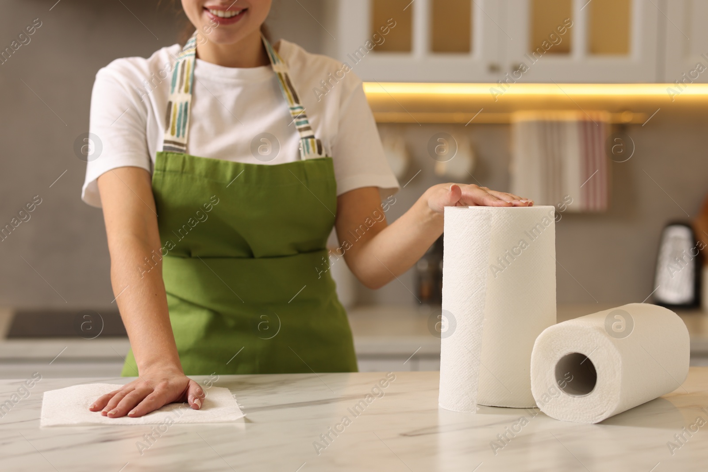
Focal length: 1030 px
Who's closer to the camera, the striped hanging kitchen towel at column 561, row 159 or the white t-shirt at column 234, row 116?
The white t-shirt.

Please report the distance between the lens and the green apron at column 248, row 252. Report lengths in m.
1.374 m.

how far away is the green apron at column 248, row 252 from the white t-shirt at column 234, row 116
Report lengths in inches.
7.4 in.

